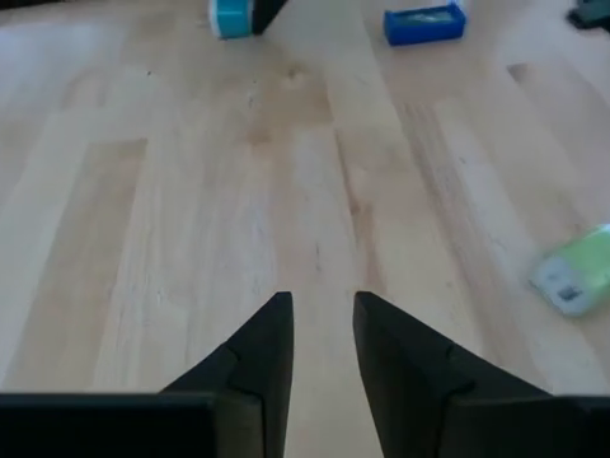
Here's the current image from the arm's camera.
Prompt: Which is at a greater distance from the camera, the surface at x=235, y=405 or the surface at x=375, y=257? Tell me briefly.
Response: It's the surface at x=375, y=257.

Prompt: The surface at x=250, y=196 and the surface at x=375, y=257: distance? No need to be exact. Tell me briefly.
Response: 9 cm

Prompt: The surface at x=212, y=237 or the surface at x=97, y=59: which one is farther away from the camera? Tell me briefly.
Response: The surface at x=97, y=59 is more distant.

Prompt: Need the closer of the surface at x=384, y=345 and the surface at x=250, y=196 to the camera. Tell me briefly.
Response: I'd say the surface at x=384, y=345.

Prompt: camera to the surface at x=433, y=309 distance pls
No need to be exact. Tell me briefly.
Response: 21 cm from the camera.

